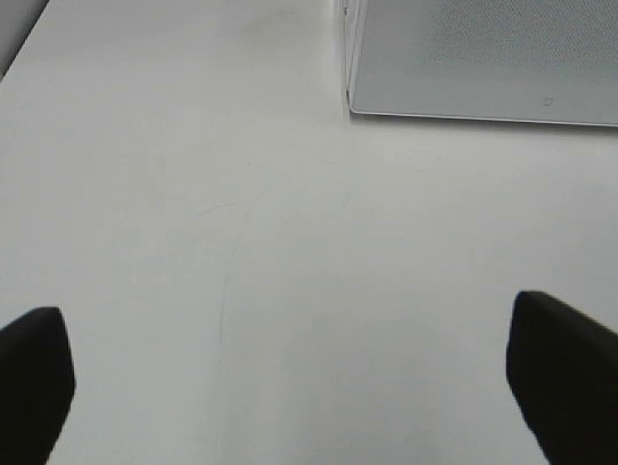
Given the point at column 110, row 153 and the point at column 175, row 394, the farther one from the lens is the point at column 110, row 153.
Measured from the camera, the point at column 411, row 262 is 43.9 centimeters away.
The camera sees the point at column 405, row 323 at a depth of 40.6 centimeters.
The camera sees the point at column 7, row 315 at a depth of 39.0 centimeters.
Taking depth into account, the point at column 7, row 315 and the point at column 411, row 262 are 29.5 centimeters apart.
Seen from the camera, the point at column 559, row 291 lies at a depth of 42.9 centimeters.
Relative to the camera, the point at column 236, row 295 sits at a depth of 41.1 centimeters.
